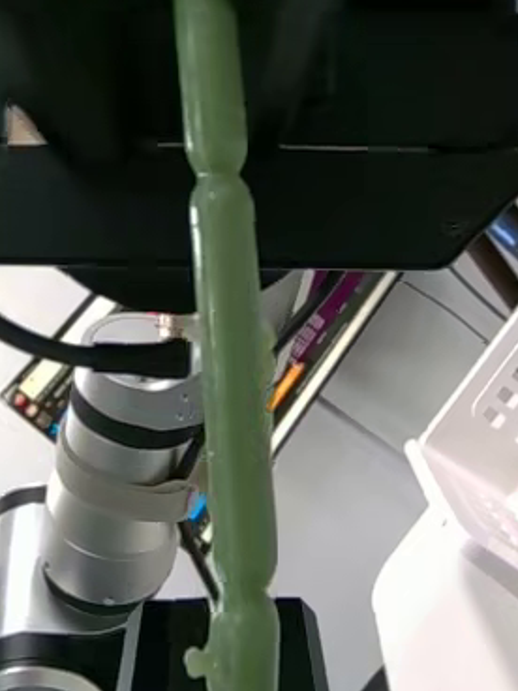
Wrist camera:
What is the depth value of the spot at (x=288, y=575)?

259.5 centimeters

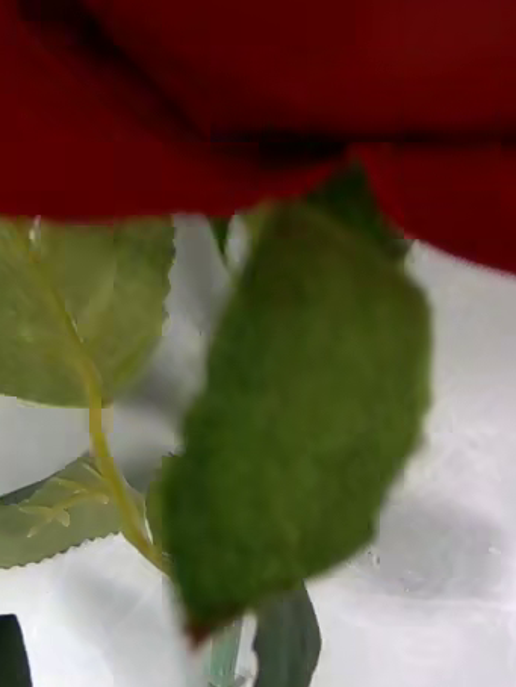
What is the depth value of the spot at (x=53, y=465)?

11.4 centimeters

